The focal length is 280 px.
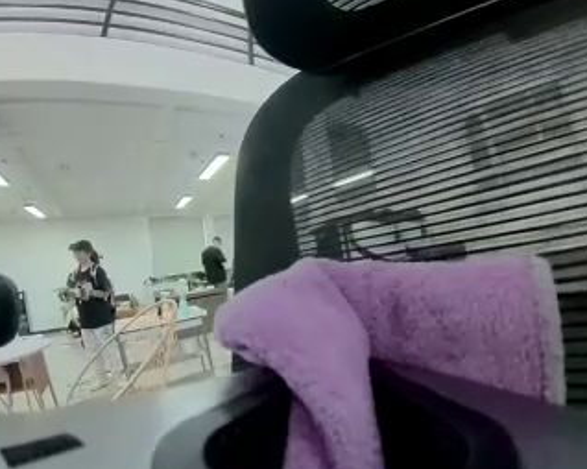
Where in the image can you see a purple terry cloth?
(399, 329)

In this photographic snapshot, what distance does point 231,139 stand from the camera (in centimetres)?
370.9

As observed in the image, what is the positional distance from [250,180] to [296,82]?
3.10 inches

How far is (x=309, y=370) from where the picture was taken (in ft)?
0.285

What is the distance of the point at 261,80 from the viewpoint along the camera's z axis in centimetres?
261.8

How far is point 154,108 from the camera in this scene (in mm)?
2718

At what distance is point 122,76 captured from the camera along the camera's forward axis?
1978mm

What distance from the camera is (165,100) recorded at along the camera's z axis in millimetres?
2445

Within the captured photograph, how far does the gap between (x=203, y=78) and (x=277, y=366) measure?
2790 millimetres

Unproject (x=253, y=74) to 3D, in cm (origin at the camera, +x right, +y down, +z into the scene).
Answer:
(-43.9, -157.7, 258.2)

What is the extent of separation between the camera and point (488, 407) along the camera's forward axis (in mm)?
58

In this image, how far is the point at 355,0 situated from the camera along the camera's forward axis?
0.406 ft

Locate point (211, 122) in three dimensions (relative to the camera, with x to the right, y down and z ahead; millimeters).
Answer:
(-1012, -1321, 3234)

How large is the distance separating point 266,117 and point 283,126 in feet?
0.077

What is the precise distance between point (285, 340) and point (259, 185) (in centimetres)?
13.4
